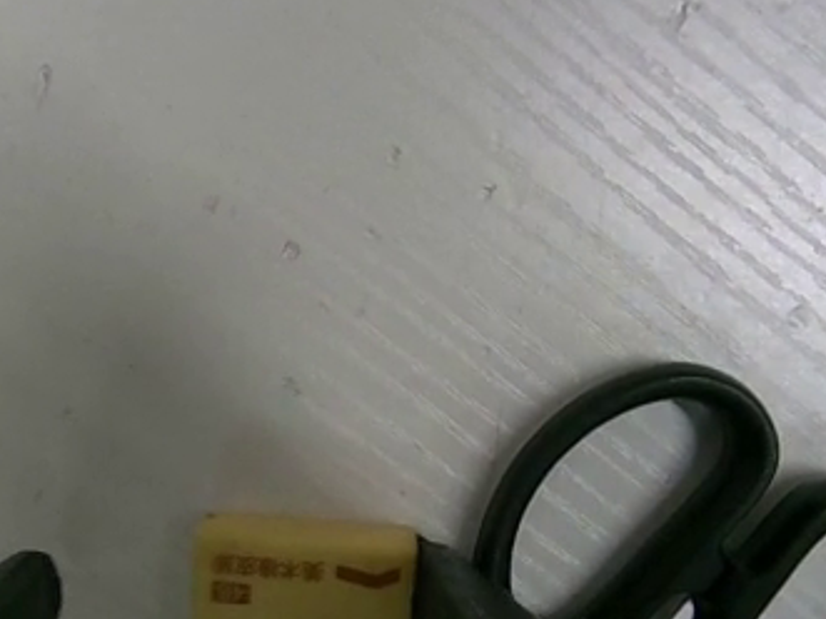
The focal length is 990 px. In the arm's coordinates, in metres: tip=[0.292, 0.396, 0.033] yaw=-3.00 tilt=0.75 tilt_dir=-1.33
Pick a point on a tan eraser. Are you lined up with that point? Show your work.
Tan eraser: at (298, 597)
Spot straight below the gripper: (232, 568)
Error right in the picture: about 0.010 m
Error up in the picture: about -0.002 m
Picture right, in the arm's axes = (cos(yaw), sin(yaw)) = (cos(-3.00), sin(-3.00)) = (-0.990, -0.141)
Picture up, in the arm's axes = (-sin(yaw), cos(yaw)) = (0.141, -0.990)
Move = error right * picture right + error up * picture up = 0.010 * (-0.990, -0.141) + (-0.002) * (0.141, -0.990) = (-0.010, 0.001) m
Target = tip + move = (0.292, 0.396) + (-0.010, 0.001) = (0.282, 0.397) m
Length of the move = sqrt((-0.010)^2 + 0.001^2) = 0.010 m
Lined up (within 0.02 m)? 0.010 < 0.02, so yes
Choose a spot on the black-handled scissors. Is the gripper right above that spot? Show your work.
Black-handled scissors: at (712, 560)
Spot straight below the gripper: (232, 568)
Error right in the picture: about 0.069 m
Error up in the picture: about 0.002 m
Picture right, in the arm's axes = (cos(yaw), sin(yaw)) = (cos(-3.00), sin(-3.00)) = (-0.990, -0.141)
Picture up, in the arm's axes = (-sin(yaw), cos(yaw)) = (0.141, -0.990)
Move = error right * picture right + error up * picture up = 0.069 * (-0.990, -0.141) + 0.002 * (0.141, -0.990) = (-0.068, -0.012) m
Target = tip + move = (0.292, 0.396) + (-0.068, -0.012) = (0.224, 0.384) m
Length of the move = sqrt((-0.068)^2 + (-0.012)^2) = 0.069 m
Lined up (within 0.02 m)? 0.069 >= 0.02, so no
